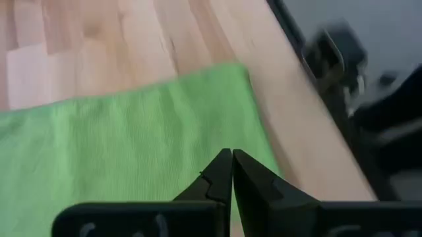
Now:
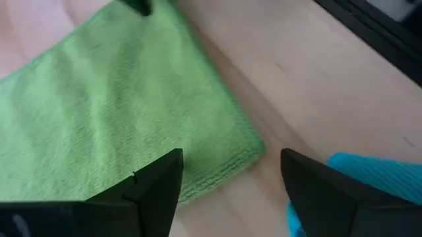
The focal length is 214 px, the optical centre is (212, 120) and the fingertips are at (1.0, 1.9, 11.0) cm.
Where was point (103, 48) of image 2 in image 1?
[199, 102]
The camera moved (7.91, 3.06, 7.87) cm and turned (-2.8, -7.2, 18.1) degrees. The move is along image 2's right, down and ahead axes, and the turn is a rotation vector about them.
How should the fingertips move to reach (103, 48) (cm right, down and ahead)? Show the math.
In image 1: (199, 102)
Lens distortion: small
Without the rotation = (199, 102) rotated by (2.8, 7.2, -18.1) degrees = (219, 92)
Shift in x = 219 − 103 = 116 px
Pixels from centre = 219 − 212 = 7 px
Depth = (focal length × move right − pixels from centre × move ahead) / shift = (214 × 7.91 − 7 × 7.87) / 116 = (1692.74 − 55.09) / 116 = 1637.65 / 116 = 14.1 cm
Right of the camera = (x − centre x) × depth / focal length = (103 − 212) × 14.1 / 214 = -7.2 cm
Down from the camera = (y − centre y) × depth / focal length = (48 − 120) × 14.1 / 214 = -4.7 cm
Offset = (right, down, depth) − fingertips = (-7.2, -4.7, 14.1) − (1.0, 1.9, 11.0) = (-8.2, -6.6, 3.1) cm
Would closing now pinch that exact spot? no
